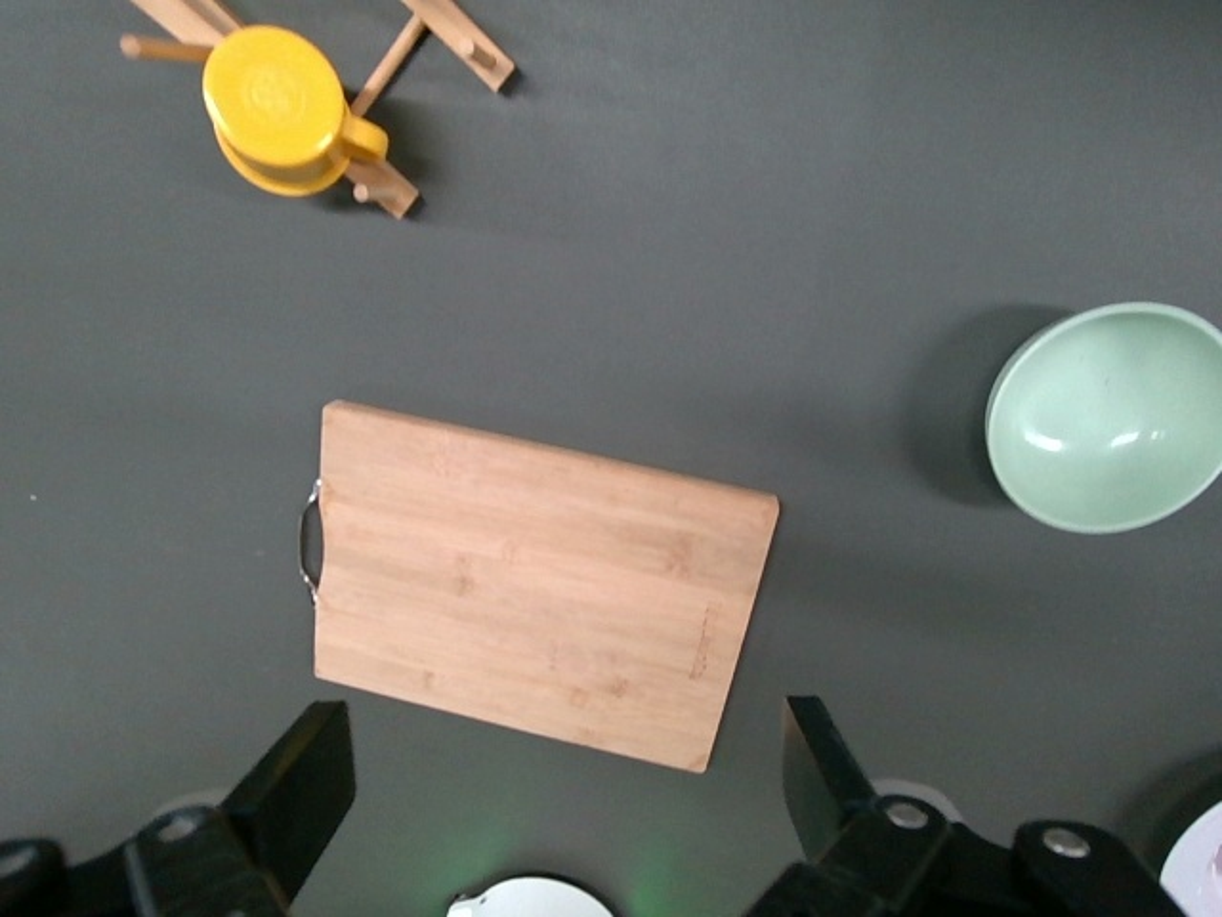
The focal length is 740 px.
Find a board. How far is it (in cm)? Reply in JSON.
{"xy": [535, 583], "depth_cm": 55.1}
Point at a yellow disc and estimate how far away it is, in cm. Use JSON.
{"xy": [281, 107], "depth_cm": 37.9}
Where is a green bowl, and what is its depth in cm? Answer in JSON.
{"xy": [1108, 415], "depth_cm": 45.9}
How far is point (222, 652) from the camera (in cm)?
63.3
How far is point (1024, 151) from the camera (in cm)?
42.8
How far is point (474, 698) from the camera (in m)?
0.595
